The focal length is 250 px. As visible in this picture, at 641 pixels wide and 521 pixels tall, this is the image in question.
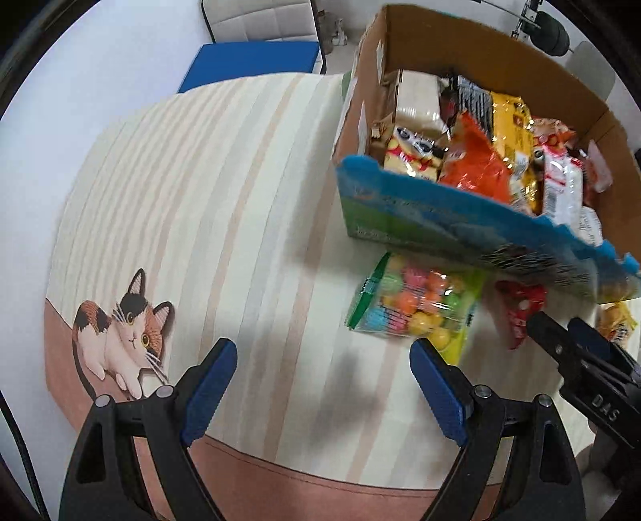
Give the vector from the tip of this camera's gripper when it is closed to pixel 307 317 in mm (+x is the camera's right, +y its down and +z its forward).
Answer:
(-11, 1, 58)

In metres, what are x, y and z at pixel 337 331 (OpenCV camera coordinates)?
(0.012, 0.045, 0.183)

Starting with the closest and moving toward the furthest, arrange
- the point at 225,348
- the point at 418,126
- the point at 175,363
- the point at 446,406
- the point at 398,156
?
1. the point at 446,406
2. the point at 225,348
3. the point at 398,156
4. the point at 418,126
5. the point at 175,363

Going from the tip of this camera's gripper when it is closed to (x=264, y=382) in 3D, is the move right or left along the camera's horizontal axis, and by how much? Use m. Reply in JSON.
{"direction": "left", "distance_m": 0.047}

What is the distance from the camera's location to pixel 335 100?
23.0cm

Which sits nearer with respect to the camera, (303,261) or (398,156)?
(398,156)

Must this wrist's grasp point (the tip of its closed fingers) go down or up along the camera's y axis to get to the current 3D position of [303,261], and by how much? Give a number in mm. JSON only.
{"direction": "up", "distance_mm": 43}

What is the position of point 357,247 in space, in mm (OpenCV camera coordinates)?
(28, -19, 193)

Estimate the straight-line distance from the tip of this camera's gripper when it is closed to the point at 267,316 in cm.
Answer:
7.7

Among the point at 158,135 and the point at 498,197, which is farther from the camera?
the point at 158,135

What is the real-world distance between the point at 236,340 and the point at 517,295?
0.784 feet

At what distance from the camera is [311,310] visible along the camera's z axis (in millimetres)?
189

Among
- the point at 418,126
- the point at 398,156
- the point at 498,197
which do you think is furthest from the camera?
the point at 418,126

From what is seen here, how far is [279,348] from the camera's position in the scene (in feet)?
0.612

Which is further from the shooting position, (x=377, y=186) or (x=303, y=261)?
(x=303, y=261)

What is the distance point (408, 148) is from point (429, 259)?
3.31 inches

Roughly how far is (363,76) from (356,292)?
153 mm

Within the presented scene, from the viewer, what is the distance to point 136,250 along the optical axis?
0.760 feet

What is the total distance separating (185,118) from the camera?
26.6 centimetres

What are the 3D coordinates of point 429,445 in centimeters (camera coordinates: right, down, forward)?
(8.9, 14.4, 15.1)

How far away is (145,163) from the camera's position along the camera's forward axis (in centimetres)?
26.0

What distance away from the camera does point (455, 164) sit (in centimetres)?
13.6

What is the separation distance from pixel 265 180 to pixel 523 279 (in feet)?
0.836

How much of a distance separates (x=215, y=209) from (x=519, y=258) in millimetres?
263

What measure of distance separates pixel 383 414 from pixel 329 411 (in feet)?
0.142

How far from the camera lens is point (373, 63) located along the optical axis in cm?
13.9

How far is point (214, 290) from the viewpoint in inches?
8.07
